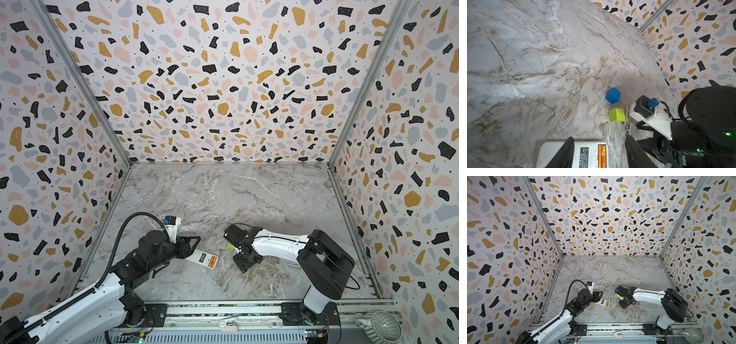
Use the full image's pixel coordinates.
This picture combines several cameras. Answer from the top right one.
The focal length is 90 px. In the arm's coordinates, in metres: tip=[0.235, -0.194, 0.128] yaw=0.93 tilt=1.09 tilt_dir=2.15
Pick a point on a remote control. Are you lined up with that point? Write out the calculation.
Remote control: pixel (591, 144)
Where the gripper would land if lowered straight down: (564, 144)
Offset right in the picture ≈ 0.048 m
Offset up in the picture ≈ -0.001 m
Picture right, in the arm's axes = (cos(yaw), sin(yaw)) = (cos(0.93), sin(0.93)) = (0.598, 0.802)
Picture up, in the arm's axes = (-sin(yaw), cos(yaw)) = (-0.802, 0.598)
Move = offset right × picture right + offset up × picture up = 0.048 × (0.598, 0.802) + (-0.001) × (-0.802, 0.598) = (0.030, 0.038) m
Target = tip + move = (0.235, -0.194) + (0.030, 0.038) = (0.265, -0.156) m
Distance to move = √(0.030² + 0.038²) = 0.048 m
Lined up (within 0.02 m)? 0.048 ≥ 0.02, so no
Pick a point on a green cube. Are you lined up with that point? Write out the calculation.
Green cube: pixel (616, 115)
Where the gripper would land if lowered straight down: (564, 144)
Offset right in the picture ≈ 0.110 m
Offset up in the picture ≈ 0.061 m
Picture right, in the arm's axes = (cos(yaw), sin(yaw)) = (cos(0.93), sin(0.93)) = (0.598, 0.802)
Picture up, in the arm's axes = (-sin(yaw), cos(yaw)) = (-0.802, 0.598)
Move = offset right × picture right + offset up × picture up = 0.110 × (0.598, 0.802) + 0.061 × (-0.802, 0.598) = (0.017, 0.125) m
Target = tip + move = (0.235, -0.194) + (0.017, 0.125) = (0.252, -0.069) m
Distance to move = √(0.017² + 0.125²) = 0.126 m
Lined up (within 0.02 m)? 0.126 ≥ 0.02, so no
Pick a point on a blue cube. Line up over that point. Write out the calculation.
Blue cube: pixel (613, 95)
Where the gripper would land if lowered straight down: (564, 144)
Offset right in the picture ≈ 0.102 m
Offset up in the picture ≈ 0.110 m
Picture right, in the arm's axes = (cos(yaw), sin(yaw)) = (cos(0.93), sin(0.93)) = (0.598, 0.802)
Picture up, in the arm's axes = (-sin(yaw), cos(yaw)) = (-0.802, 0.598)
Move = offset right × picture right + offset up × picture up = 0.102 × (0.598, 0.802) + 0.110 × (-0.802, 0.598) = (-0.027, 0.148) m
Target = tip + move = (0.235, -0.194) + (-0.027, 0.148) = (0.208, -0.046) m
Distance to move = √((-0.027)² + 0.148²) = 0.150 m
Lined up already (within 0.02 m)? 0.150 ≥ 0.02, so no
